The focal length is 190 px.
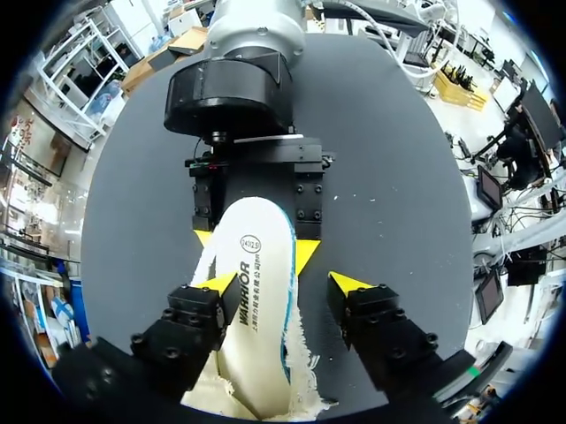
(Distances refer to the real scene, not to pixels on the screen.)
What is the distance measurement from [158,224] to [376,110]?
0.321m

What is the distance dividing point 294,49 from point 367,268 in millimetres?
213

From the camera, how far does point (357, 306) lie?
0.074 m

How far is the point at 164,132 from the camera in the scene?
9.51 inches

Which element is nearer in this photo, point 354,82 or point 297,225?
point 297,225

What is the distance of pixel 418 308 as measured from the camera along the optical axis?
13.7 cm

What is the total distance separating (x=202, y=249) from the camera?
0.180 m

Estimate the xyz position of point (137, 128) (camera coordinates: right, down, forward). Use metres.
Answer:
(-0.296, -0.158, 0.264)

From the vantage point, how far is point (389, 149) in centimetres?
19.0

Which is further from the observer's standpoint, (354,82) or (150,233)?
(354,82)

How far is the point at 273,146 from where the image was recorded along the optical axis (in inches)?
5.08

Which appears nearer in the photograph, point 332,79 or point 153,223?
point 153,223

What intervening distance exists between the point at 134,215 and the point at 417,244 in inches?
14.06

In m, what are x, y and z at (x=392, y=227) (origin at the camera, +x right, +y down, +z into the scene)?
(0.108, 0.020, 0.165)

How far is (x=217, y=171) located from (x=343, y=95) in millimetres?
199

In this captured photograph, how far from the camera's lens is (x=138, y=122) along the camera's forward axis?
0.891 feet

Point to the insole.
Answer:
(256, 291)

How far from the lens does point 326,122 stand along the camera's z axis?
208mm
